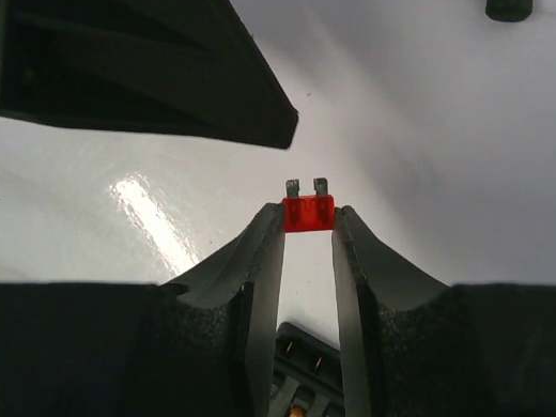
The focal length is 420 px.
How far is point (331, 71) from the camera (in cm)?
21.0
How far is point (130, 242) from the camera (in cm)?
22.4
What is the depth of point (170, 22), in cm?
10.9
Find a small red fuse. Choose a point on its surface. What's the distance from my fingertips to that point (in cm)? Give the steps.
Where the fingertips would meet: at (300, 214), depth ≈ 14.9 cm
Small red fuse: at (307, 213), depth ≈ 14.9 cm
Forward = object depth - fingertip depth = 14.9 - 14.9 = 0.0 cm
Right of the fingertips ≈ 0.2 cm
Down from the fingertips ≈ 0.0 cm
Distance = √(forward² + right² + down²) = √(0.0² + 0.2² + 0.0²) = 0.2 cm
